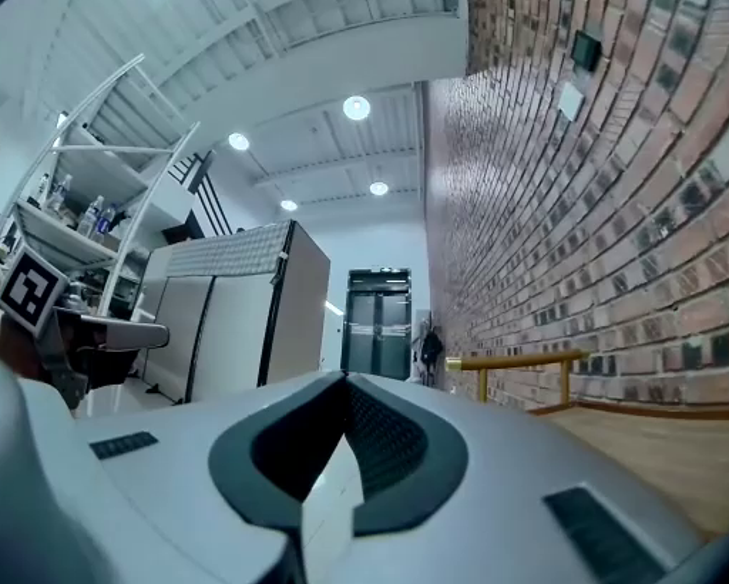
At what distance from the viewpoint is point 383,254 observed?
253.03 inches

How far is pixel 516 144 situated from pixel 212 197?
16.861 feet

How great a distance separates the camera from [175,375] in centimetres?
162.0

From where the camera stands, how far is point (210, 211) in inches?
144.87

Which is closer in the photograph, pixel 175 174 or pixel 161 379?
pixel 161 379

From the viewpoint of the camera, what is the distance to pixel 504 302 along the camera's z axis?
3.580 feet

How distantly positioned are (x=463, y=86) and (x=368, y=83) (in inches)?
28.19

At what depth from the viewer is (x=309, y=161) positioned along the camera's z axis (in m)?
5.487

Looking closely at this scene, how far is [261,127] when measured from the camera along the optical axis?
13.656 feet

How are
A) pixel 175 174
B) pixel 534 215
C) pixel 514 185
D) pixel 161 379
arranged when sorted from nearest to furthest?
pixel 534 215 < pixel 514 185 < pixel 161 379 < pixel 175 174

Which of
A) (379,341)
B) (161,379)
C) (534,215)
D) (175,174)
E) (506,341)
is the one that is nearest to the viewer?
(534,215)

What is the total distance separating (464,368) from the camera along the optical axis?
0.441 m

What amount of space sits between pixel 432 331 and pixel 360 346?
2987 millimetres

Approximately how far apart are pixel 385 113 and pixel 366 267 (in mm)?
4181

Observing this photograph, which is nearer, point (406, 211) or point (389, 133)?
point (389, 133)

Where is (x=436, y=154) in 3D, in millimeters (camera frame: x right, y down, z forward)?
(1169, -2121, 2907)

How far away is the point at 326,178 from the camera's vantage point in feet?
19.901

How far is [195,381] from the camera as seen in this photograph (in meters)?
1.576

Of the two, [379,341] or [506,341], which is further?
[379,341]

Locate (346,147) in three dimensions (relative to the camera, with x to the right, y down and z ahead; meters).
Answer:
(-0.435, -3.869, 4.999)

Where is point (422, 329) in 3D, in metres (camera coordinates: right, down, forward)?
(0.997, 0.661, 3.704)

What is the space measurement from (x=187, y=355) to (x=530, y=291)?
258.8cm

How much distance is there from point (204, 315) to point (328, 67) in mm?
2329
